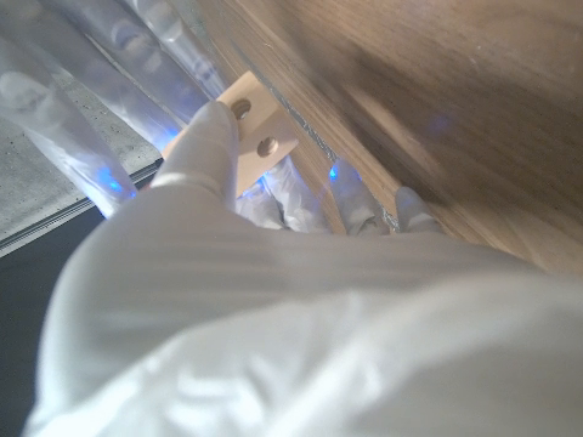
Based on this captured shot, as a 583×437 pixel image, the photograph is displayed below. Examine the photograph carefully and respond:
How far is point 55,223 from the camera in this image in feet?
2.567

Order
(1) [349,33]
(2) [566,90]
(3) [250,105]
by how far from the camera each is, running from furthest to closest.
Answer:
(1) [349,33] → (3) [250,105] → (2) [566,90]

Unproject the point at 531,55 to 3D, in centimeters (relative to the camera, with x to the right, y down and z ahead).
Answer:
(8.4, -5.2, 8.7)

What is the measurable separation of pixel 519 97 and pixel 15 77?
209 mm

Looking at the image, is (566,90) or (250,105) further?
(250,105)

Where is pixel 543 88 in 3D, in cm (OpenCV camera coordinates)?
(8.9, -4.2, 8.8)

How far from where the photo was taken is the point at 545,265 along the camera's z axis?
0.117 m

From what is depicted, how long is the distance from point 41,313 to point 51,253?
0.492ft

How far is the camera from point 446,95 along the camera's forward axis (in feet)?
0.418

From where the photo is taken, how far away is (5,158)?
0.667 meters

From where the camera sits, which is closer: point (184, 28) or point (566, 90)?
point (566, 90)

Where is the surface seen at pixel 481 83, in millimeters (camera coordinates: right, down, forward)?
(81, -53, 108)

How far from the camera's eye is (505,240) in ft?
0.437

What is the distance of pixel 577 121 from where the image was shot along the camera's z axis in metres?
0.083

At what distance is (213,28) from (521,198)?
0.658 metres

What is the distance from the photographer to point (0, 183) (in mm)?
696

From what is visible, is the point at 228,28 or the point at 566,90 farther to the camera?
the point at 228,28

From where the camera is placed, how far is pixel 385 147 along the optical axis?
0.654ft

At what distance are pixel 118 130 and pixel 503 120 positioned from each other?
2.737 ft

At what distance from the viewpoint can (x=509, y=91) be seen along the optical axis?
9.9 cm

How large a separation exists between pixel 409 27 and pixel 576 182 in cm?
9.6

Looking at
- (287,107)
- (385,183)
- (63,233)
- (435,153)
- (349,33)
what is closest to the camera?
(435,153)

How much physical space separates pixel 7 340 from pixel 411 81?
88.4cm
